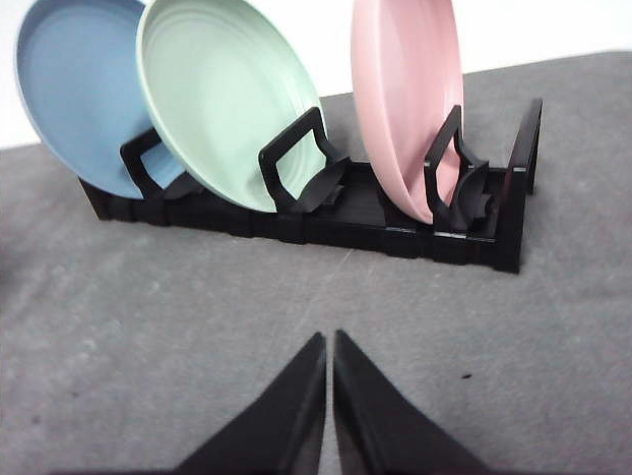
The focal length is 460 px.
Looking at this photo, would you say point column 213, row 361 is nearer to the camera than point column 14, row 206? Yes
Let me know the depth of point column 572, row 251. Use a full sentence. In this image, the depth of point column 572, row 251 is roughly 12.4 inches.
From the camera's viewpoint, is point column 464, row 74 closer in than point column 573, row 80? No
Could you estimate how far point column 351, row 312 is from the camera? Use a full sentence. From the viewpoint of this photo, point column 351, row 312 is 11.9 inches away.
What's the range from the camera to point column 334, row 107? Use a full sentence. In camera coordinates, point column 334, row 107 has a depth of 25.8 inches.
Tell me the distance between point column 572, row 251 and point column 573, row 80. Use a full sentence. The distance of point column 572, row 251 from point column 573, row 80 is about 14.7 inches.
